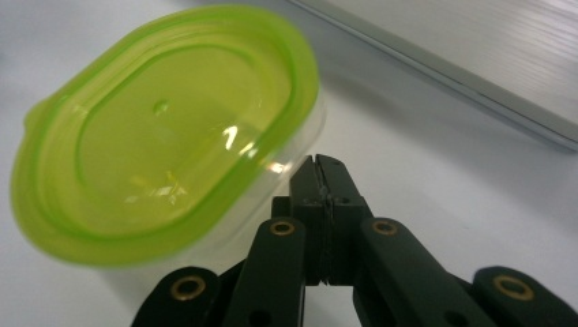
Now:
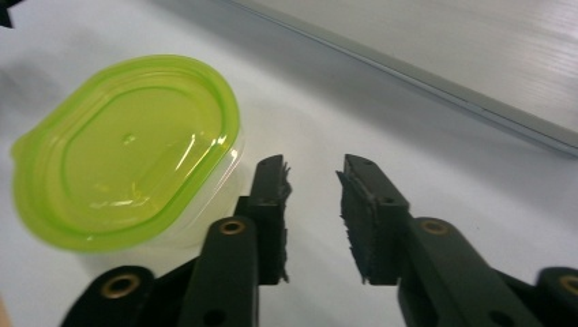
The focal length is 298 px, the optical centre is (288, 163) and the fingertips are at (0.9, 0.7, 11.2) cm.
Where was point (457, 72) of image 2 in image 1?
[453, 51]
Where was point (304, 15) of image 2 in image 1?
out of view
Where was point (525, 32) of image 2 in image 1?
[530, 7]
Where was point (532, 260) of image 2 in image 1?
[517, 264]
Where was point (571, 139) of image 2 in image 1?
[570, 131]
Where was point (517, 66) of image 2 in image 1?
[518, 45]
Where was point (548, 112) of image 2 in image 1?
[549, 100]
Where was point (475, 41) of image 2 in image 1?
[475, 15]
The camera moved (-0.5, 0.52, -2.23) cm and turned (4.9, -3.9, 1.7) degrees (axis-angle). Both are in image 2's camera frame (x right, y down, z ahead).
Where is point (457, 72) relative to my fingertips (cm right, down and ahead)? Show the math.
Match in image 1: (453, 51)
Lens distortion: small
With the camera's turn undone = (453, 51) rotated by (-4.9, 3.9, -1.7) degrees = (472, 70)
Disparity in x = 472 - 457 = 15 px
Pixels from centre = 472 - 288 = 184 px
Depth = (focal length * move right - pixels from centre * move ahead) / disparity = (298 * (-0.5) - 184 * (-2.23)) / 15 = (-149 - (-410.32)) / 15 = 261.32 / 15 = 17.4 cm
Right of the camera = (x - centre x) * depth / focal length = (457 - 288) * 17.4 / 298 = 9.9 cm
Down from the camera = (y - centre y) * depth / focal length = (72 - 163) * 17.4 / 298 = -5.3 cm
From the fingertips = (right, down, depth) - fingertips = (9.9, -5.3, 17.4) - (0.9, 0.7, 11.2) = (9.0, -6.0, 6.2) cm
Between the fingers? no
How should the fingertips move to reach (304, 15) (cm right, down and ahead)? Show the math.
Match in image 1: out of view, so can't triangulate
Estimated depth ≈ 23.2 cm
Right of the camera = (x - centre x) * depth / focal length = (304 - 288) * 23.2 / 298 = 1.2 cm
Down from the camera = (y - centre y) * depth / focal length = (15 - 163) * 23.2 / 298 = -11.5 cm
From the fingertips = (right, down, depth) - fingertips = (1.2, -11.5, 23.2) - (0.9, 0.7, 11.2) = (0.3, -12.2, 12.0) cm
Between the fingers? no
